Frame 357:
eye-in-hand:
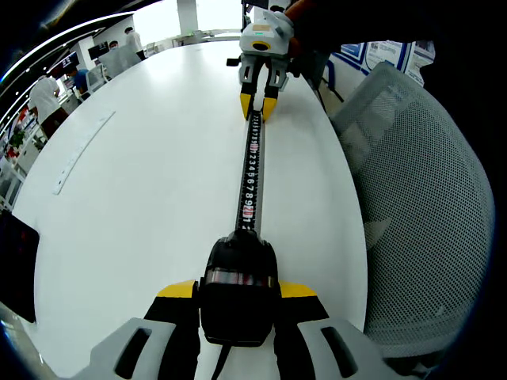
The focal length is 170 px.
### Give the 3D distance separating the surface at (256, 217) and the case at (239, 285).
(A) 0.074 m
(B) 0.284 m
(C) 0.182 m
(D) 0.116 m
D

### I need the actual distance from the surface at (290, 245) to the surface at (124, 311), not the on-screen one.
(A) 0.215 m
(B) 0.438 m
A

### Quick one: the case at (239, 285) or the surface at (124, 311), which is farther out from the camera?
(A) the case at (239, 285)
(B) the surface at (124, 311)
B

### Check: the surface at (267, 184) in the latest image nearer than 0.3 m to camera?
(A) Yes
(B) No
A

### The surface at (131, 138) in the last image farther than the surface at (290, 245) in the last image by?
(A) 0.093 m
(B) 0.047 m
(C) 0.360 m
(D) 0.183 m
A

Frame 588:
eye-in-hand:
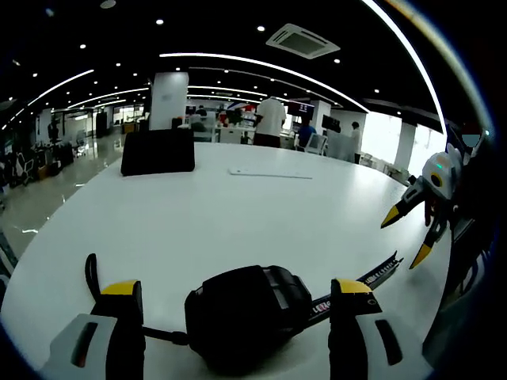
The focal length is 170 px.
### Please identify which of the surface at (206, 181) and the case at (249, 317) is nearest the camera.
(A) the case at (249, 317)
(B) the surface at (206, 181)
A

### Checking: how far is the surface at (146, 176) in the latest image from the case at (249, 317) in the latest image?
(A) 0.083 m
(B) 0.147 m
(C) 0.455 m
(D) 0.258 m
C

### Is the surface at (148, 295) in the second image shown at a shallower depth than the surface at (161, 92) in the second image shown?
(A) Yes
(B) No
A

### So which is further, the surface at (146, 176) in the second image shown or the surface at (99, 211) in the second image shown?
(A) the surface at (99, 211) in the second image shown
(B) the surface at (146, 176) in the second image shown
B

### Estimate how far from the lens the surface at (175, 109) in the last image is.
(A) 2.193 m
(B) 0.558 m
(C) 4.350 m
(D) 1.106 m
C

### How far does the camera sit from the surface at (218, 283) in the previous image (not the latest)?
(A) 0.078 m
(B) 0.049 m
A

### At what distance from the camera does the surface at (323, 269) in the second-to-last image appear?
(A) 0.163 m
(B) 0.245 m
A

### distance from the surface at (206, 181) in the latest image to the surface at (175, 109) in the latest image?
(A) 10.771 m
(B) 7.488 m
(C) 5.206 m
C

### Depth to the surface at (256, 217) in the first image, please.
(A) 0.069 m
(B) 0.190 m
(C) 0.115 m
B

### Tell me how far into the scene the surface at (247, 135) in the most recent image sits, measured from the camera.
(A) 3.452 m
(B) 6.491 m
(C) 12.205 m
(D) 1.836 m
A

